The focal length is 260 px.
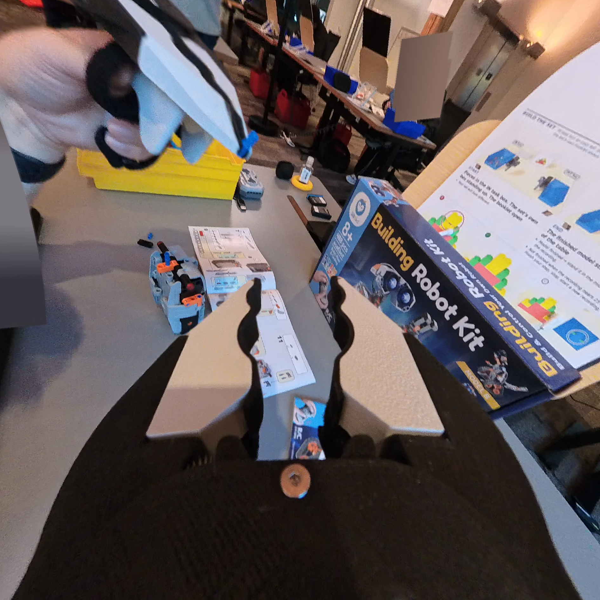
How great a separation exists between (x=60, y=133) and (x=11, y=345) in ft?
0.799

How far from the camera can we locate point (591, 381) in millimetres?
286

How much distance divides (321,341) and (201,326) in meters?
0.358

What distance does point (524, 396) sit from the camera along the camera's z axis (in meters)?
0.212

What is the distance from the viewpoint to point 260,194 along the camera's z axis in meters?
0.652

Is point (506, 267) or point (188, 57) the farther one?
point (506, 267)

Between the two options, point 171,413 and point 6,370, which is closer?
point 171,413

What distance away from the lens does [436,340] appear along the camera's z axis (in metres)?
0.276

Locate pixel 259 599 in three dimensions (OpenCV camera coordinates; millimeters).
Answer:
(-6, 44, 37)

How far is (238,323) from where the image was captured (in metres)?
0.098

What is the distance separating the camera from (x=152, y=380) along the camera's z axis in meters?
0.076

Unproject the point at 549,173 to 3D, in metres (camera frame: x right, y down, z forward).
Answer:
(0.303, -0.153, 0.313)

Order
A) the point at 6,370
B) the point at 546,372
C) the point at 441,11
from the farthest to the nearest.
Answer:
the point at 441,11 > the point at 6,370 > the point at 546,372

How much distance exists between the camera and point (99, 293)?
0.361 m

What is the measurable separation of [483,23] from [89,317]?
287.44 inches

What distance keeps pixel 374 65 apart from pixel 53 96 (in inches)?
104.19

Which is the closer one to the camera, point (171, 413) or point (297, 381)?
point (171, 413)

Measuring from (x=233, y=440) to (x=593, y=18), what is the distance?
853.5 cm

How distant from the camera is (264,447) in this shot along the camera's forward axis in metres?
0.306

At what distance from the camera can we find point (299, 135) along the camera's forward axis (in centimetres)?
335.9

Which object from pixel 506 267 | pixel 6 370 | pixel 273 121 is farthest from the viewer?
pixel 273 121

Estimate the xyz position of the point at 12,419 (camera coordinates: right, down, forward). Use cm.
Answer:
(-27.9, 11.6, 24.8)

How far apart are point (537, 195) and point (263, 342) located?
408mm
